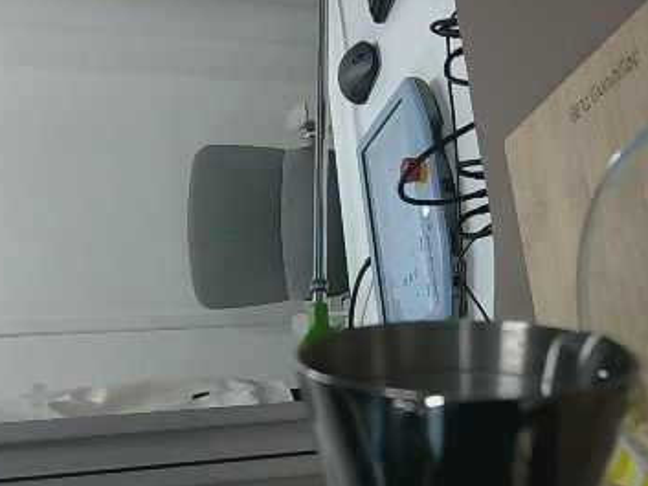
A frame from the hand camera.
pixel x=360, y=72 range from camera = 47.2 inches
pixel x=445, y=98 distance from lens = 37.9 inches
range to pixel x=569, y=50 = 20.6 inches
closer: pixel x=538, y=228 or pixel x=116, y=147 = Pixel x=538, y=228
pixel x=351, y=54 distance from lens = 48.2 inches
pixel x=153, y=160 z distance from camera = 105.5 inches
